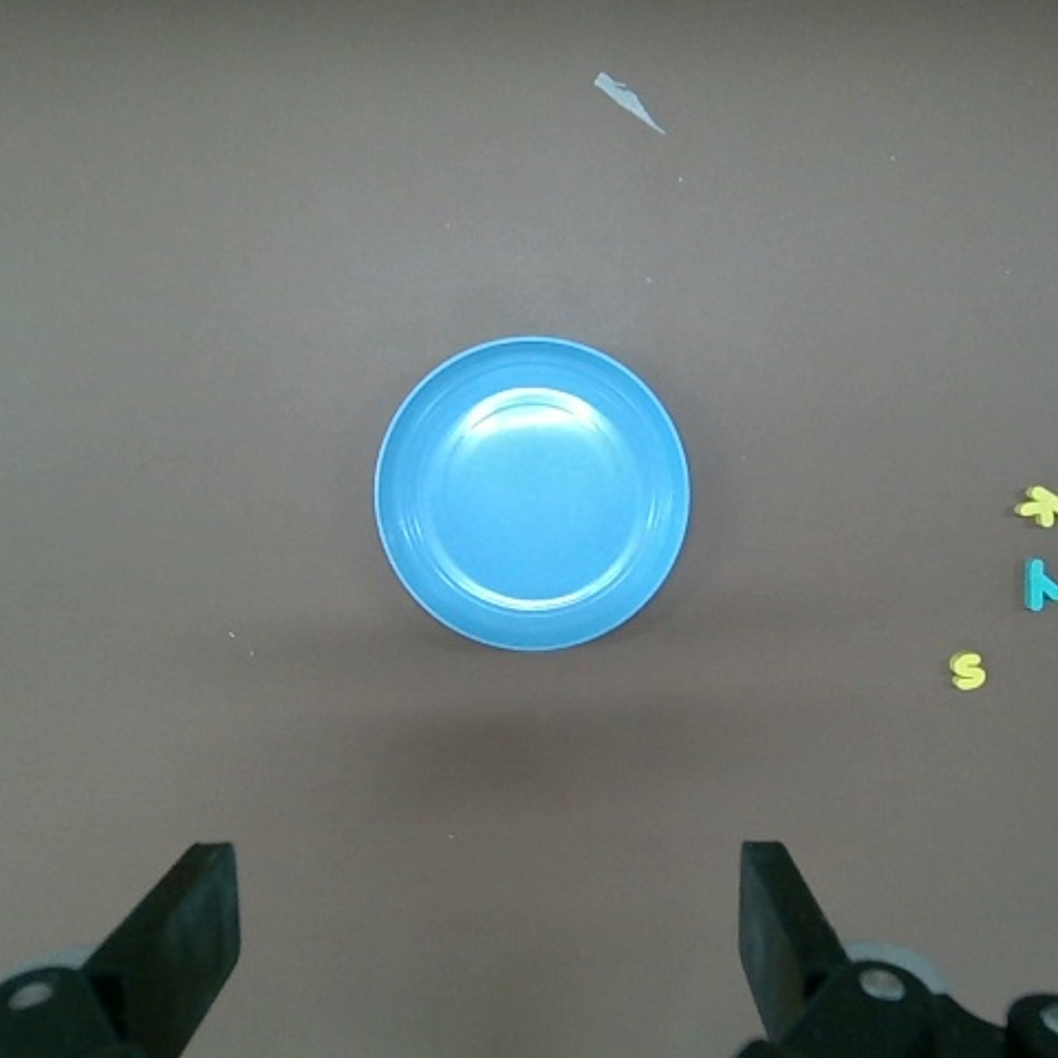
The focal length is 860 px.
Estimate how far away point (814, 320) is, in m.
0.548
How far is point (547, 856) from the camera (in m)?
0.586
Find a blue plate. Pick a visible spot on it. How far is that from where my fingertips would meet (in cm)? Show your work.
Where the fingertips would meet: at (491, 861), depth ≈ 16.4 cm
Blue plate: at (530, 468), depth ≈ 55.0 cm
Forward = object depth − fingertip depth = 55.0 − 16.4 = 38.6 cm
Right of the fingertips ≈ 0.1 cm
Down from the fingertips ≈ -10.7 cm
Distance = √(forward² + right² + down²) = √(38.6² + 0.1² + (-10.7)²) = 40.1 cm
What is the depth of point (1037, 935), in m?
0.592
